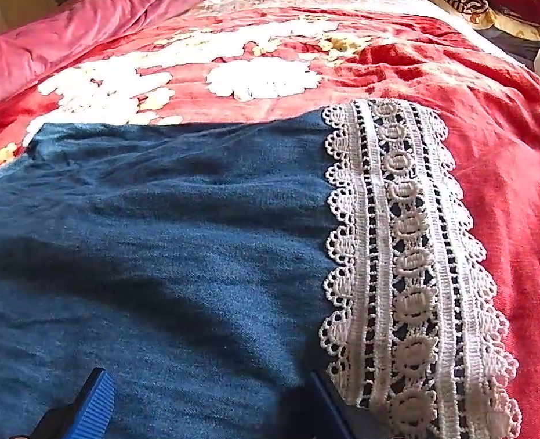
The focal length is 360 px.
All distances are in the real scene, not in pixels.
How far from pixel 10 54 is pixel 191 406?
0.748m

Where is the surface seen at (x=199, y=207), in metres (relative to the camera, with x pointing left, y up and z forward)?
(0.032, 0.006, 0.161)

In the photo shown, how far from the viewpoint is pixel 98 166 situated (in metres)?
0.211

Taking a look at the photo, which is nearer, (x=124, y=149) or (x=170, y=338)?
(x=170, y=338)

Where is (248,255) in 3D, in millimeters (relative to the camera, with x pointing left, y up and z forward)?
(9, -14, 144)

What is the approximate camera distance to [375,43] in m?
0.336

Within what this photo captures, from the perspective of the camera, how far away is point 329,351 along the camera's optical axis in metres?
0.115

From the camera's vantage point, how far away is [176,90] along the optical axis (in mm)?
323

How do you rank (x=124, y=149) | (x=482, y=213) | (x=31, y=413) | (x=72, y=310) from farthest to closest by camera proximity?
(x=124, y=149)
(x=482, y=213)
(x=72, y=310)
(x=31, y=413)

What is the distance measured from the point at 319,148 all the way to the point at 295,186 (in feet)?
0.091

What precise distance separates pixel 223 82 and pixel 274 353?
10.98 inches

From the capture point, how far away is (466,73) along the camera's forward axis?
0.878ft

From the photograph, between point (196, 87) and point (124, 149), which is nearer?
point (124, 149)

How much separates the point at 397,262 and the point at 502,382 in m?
0.062

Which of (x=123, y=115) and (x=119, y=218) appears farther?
(x=123, y=115)

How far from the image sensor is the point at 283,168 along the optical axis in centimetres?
16.9

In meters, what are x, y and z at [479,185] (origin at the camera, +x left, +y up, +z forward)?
(-0.118, 0.024, 0.176)

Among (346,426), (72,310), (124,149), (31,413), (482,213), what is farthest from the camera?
(124,149)

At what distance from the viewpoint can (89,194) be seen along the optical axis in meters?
0.182

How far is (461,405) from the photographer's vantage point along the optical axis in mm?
90

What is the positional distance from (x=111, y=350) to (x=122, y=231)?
0.060m

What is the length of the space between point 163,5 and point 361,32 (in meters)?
0.765

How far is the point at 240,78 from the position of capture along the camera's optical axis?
0.332 metres
